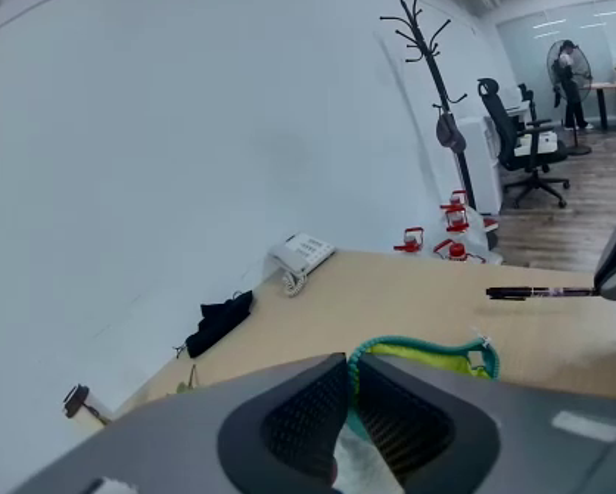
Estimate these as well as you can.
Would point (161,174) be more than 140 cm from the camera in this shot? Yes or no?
no
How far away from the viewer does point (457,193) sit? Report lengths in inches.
44.3 in, roughly.
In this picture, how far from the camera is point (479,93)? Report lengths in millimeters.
About 1261 mm.
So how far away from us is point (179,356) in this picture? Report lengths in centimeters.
64.6 cm, roughly.
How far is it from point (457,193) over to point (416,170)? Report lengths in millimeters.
roughly 299 mm
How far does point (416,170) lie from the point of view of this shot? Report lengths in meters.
It's 1.237 m away.
